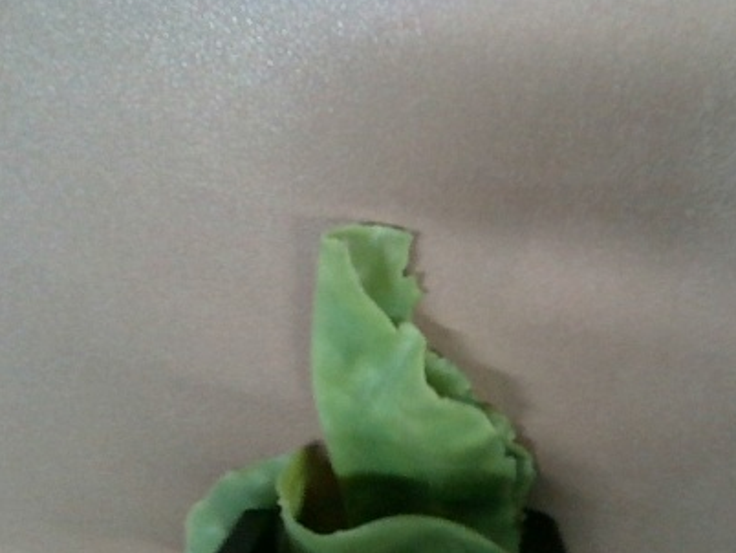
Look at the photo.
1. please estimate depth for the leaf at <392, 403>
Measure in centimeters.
12.8 centimeters from the camera.
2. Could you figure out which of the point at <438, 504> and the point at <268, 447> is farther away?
the point at <268, 447>
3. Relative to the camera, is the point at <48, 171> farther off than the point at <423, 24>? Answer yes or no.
yes
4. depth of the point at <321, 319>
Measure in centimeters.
The point at <321, 319> sits about 13.0 centimeters away.
